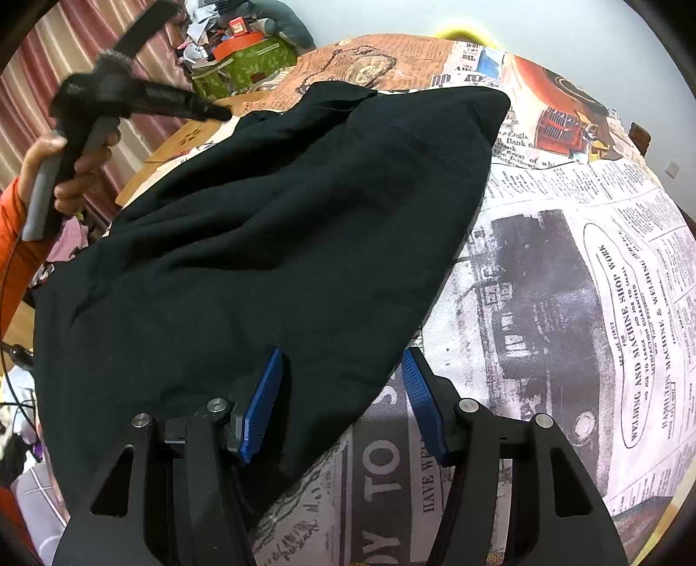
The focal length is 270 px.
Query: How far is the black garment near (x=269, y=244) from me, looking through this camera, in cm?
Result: approximately 13.4 cm
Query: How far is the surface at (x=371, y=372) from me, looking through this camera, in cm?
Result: approximately 11.0 cm
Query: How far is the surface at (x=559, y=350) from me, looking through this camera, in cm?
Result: approximately 9.6 cm
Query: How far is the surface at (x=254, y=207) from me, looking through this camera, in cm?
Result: approximately 14.2 cm
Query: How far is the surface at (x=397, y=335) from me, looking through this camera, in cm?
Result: approximately 11.6 cm
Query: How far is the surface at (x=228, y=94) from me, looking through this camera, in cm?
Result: approximately 119.9 cm
